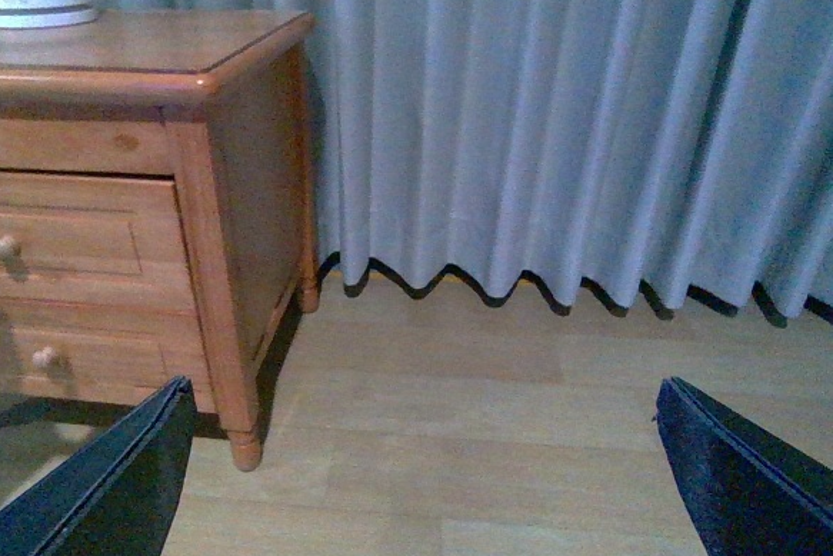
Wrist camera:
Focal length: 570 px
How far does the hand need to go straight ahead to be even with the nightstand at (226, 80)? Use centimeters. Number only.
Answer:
41.2
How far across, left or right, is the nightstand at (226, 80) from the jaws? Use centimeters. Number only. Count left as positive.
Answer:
13.4
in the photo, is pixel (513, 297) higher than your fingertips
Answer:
yes
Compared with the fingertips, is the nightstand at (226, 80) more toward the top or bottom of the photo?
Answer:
top
